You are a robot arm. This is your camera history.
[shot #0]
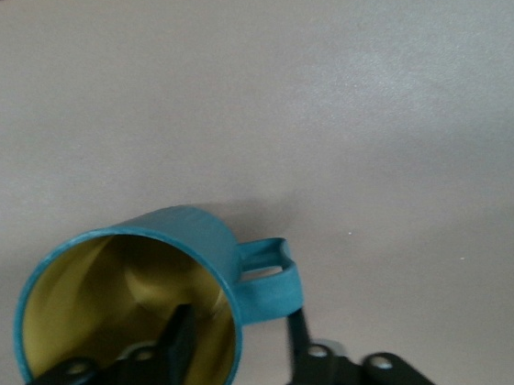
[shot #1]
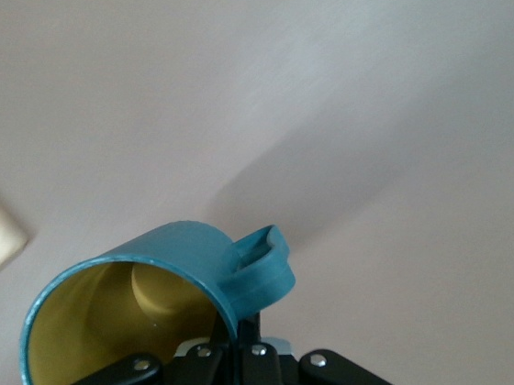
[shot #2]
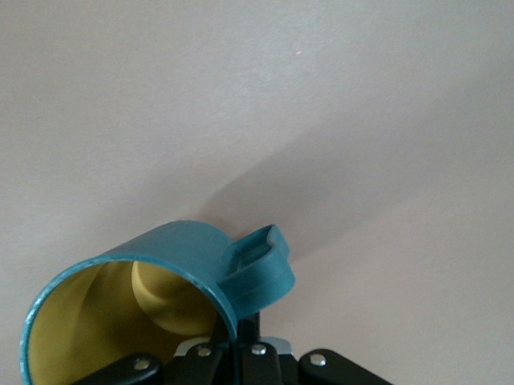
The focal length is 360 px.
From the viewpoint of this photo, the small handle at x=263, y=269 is 0.145 metres away.
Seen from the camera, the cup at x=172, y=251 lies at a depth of 0.147 metres.
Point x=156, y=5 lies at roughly 0.237 metres from the camera.
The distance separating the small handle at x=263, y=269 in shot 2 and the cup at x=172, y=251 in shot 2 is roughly 0.038 metres.
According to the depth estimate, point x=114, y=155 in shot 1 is 0.279 metres from the camera.
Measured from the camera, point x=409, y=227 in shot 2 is 0.270 metres away.
